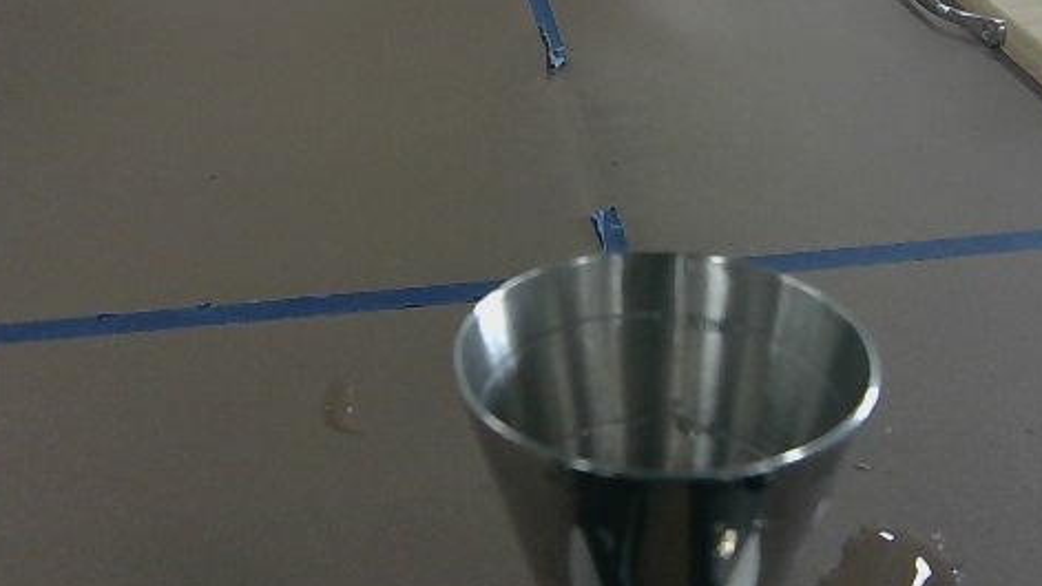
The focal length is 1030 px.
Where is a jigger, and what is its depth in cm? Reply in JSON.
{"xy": [669, 401], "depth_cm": 20.3}
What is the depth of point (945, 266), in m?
0.351
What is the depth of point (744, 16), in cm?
53.0
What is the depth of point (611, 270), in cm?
20.4
